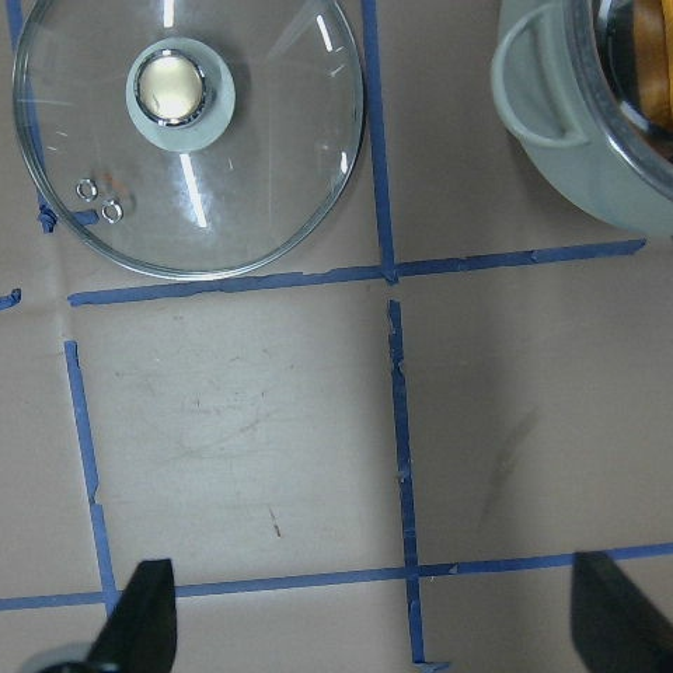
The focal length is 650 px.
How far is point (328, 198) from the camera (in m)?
0.46
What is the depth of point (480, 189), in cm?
46.0
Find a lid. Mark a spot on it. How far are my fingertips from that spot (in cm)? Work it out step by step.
Where the fingertips would meet: pixel (368, 571), depth ≈ 16.0 cm
Lid: pixel (258, 184), depth ≈ 46.0 cm
Forward = object depth - fingertip depth = 46.0 - 16.0 = 30.0 cm
Right of the fingertips ≈ -5.5 cm
Down from the fingertips ≈ -16.6 cm
Total distance = √(forward² + right² + down²) = √(30.0² + (-5.5)² + (-16.6)²) = 34.7 cm
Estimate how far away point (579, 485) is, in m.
0.50
